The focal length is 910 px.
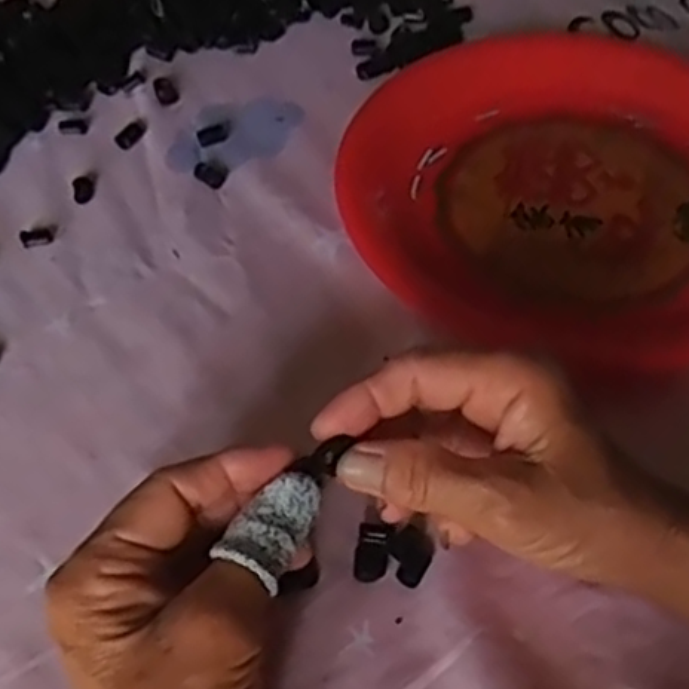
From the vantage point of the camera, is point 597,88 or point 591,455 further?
point 597,88

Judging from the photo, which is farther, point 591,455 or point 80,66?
point 80,66

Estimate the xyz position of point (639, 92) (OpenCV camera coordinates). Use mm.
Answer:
(180, -152, 559)

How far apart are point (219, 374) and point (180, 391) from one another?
1.9cm

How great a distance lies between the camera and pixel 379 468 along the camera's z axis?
319 millimetres

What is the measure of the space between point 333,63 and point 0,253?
23.9 centimetres

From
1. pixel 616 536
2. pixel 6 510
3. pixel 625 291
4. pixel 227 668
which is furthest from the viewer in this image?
pixel 625 291

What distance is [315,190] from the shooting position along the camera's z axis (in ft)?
1.70

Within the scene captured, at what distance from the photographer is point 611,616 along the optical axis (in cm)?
34.9

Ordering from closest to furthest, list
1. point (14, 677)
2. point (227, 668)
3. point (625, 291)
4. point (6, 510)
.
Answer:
1. point (227, 668)
2. point (14, 677)
3. point (6, 510)
4. point (625, 291)

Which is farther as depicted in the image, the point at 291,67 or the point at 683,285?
the point at 291,67

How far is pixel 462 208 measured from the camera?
1.665ft

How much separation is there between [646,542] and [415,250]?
22.7 cm

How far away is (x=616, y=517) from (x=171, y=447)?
0.675 ft

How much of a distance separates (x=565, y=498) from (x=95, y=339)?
0.26 meters

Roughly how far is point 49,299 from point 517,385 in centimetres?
26.3

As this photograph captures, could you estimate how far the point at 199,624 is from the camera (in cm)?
27.4

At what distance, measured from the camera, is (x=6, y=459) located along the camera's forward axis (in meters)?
0.41

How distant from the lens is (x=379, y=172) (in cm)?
50.6

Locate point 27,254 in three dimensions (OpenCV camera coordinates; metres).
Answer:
(-0.158, -0.042, 0.498)

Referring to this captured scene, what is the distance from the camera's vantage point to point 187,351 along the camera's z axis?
0.45m

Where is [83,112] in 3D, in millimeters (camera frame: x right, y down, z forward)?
(-147, -131, 577)

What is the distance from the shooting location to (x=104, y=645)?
0.28 meters
